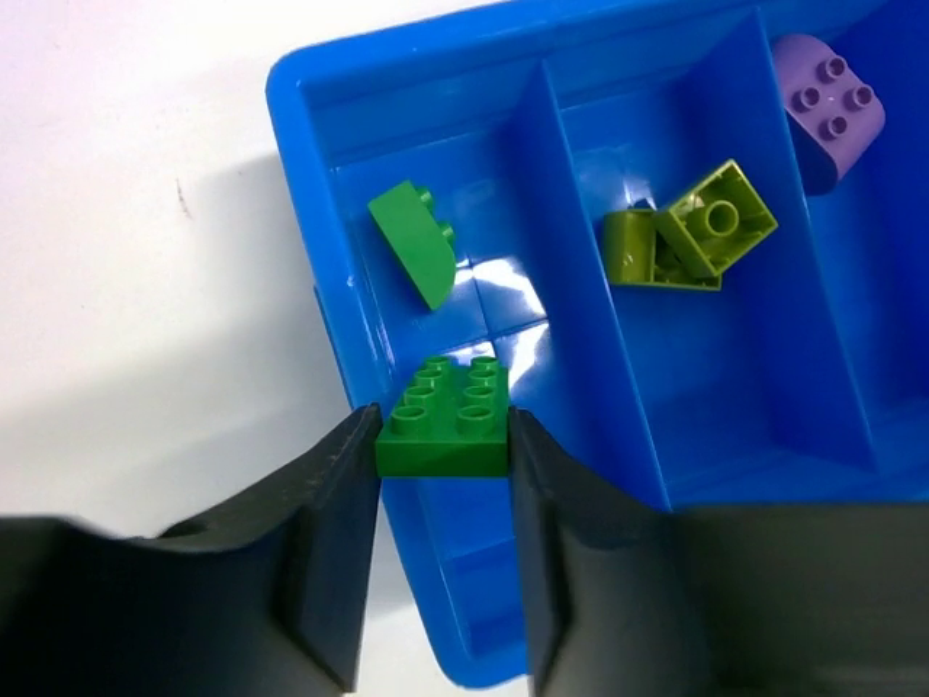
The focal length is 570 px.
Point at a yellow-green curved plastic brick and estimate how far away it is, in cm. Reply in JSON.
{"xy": [720, 218], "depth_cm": 21.6}
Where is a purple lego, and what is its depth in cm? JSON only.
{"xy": [836, 112], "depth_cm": 22.6}
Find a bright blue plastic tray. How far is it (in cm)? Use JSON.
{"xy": [543, 116], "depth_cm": 20.7}
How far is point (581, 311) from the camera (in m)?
0.226
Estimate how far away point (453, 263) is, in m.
0.218
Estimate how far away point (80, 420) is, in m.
0.235
